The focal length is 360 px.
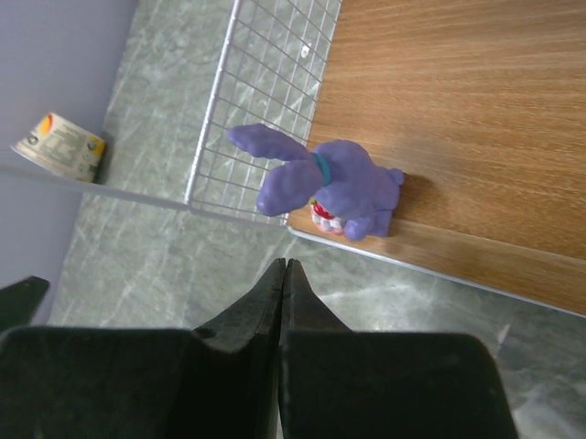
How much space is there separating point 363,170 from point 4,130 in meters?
0.483

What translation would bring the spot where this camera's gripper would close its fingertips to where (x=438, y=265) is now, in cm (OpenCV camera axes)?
(6.9, 0.4, 1.7)

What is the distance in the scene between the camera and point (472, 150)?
16.3cm

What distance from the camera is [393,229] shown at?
18.2cm

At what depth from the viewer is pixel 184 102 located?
1.146ft

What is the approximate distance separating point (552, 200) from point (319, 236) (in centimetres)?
11.7

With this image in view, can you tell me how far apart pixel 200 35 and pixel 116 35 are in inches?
8.41

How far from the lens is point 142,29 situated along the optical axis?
43.3cm

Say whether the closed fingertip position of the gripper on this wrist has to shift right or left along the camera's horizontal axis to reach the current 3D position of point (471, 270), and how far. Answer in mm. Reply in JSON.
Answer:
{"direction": "right", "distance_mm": 80}

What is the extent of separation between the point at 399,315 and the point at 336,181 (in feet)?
0.287

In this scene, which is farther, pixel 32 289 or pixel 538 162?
pixel 32 289

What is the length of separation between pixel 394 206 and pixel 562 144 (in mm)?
72

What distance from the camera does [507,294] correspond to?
0.153m

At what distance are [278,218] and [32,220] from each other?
41.5cm

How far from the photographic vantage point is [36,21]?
1.375 feet

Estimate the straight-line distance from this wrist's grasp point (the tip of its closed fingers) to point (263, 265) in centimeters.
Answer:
10.8

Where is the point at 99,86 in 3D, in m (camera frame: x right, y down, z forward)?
(-0.274, -0.179, 0.486)

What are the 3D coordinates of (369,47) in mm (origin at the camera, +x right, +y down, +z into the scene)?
(40, -98, 206)

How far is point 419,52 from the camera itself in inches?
7.31

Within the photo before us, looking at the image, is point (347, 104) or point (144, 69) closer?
point (347, 104)

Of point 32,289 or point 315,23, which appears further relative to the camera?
point 315,23

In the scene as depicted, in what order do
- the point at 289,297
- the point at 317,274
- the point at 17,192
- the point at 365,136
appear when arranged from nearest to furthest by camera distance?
the point at 289,297 → the point at 365,136 → the point at 317,274 → the point at 17,192

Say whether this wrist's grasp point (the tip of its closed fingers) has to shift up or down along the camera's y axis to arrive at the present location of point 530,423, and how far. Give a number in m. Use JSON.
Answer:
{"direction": "down", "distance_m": 0.067}

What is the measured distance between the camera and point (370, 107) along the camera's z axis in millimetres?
200

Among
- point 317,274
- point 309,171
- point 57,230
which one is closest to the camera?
point 309,171

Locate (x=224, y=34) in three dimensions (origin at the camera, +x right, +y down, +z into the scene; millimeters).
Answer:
(-68, -165, 321)

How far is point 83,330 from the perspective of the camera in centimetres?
3.4
